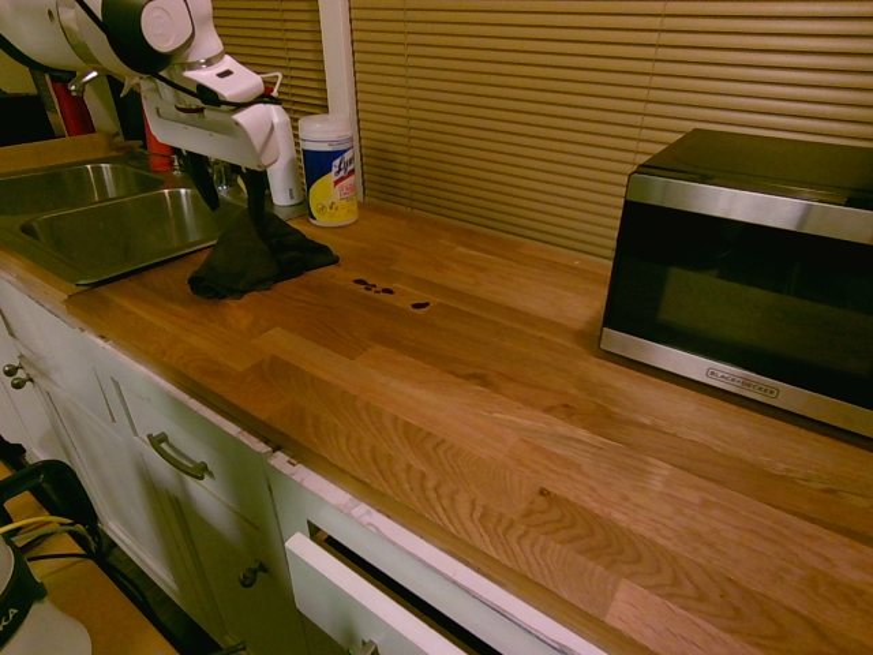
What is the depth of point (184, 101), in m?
0.64
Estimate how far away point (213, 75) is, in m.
0.62
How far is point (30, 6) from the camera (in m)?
0.51
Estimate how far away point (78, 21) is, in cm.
50.1
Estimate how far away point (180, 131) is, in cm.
70.7
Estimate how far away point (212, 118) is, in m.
0.67
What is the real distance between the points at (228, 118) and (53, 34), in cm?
17.5
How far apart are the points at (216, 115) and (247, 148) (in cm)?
4.9
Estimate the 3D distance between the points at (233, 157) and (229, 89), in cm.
9.4
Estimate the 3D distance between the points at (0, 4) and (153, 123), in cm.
22.6
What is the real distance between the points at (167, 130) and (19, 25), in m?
0.21
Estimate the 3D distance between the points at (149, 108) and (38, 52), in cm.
17.7
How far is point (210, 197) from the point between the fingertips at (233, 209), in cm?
4.1
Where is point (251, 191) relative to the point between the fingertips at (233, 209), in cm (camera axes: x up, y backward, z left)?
1.2, 5.7, -4.5
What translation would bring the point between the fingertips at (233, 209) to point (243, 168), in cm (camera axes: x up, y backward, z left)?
3.5, 8.4, -4.4
